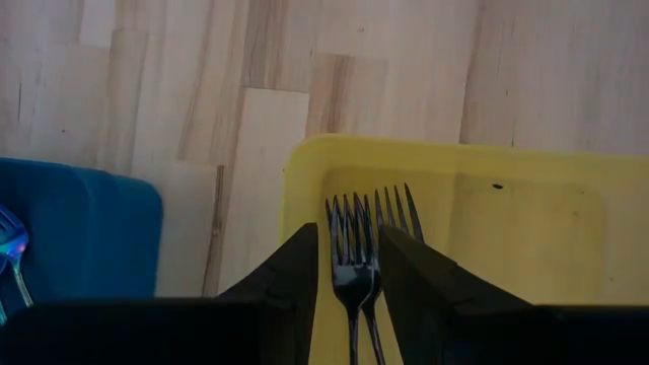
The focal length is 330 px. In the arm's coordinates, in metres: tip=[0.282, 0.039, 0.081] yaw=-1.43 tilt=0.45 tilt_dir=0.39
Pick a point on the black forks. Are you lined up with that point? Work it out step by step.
Black forks: at (357, 252)
Going straight down, the gripper lands at: (361, 229)
Offset right in the picture ≈ -0.003 m
Offset up in the picture ≈ -0.013 m
Picture right, in the arm's axes = (cos(yaw), sin(yaw)) = (cos(-1.43), sin(-1.43)) = (0.140, -0.990)
Picture up, in the arm's axes = (-sin(yaw), cos(yaw)) = (0.990, 0.140)
Move = offset right × picture right + offset up × picture up = -0.003 × (0.140, -0.990) + (-0.013) × (0.990, 0.140) = (-0.013, 0.001) m
New position = tip + move = (0.282, 0.039) + (-0.013, 0.001) = (0.269, 0.040) m
Distance to move = √((-0.013)² + 0.001²) = 0.013 m
Lined up (within 0.02 m)? 0.013 < 0.02, so yes
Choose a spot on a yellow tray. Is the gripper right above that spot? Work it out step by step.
Yellow tray: at (527, 203)
Going straight down, the gripper lands at: (361, 229)
Offset right in the picture ≈ 0.098 m
Offset up in the picture ≈ 0.014 m
Picture right, in the arm's axes = (cos(yaw), sin(yaw)) = (cos(-1.43), sin(-1.43)) = (0.140, -0.990)
Picture up, in the arm's axes = (-sin(yaw), cos(yaw)) = (0.990, 0.140)
Move = offset right × picture right + offset up × picture up = 0.098 × (0.140, -0.990) + 0.014 × (0.990, 0.140) = (0.028, -0.095) m
New position = tip + move = (0.282, 0.039) + (0.028, -0.095) = (0.310, -0.056) m
Distance to move = √(0.028² + (-0.095)²) = 0.099 m
Lined up (within 0.02 m)? 0.099 ≥ 0.02, so no
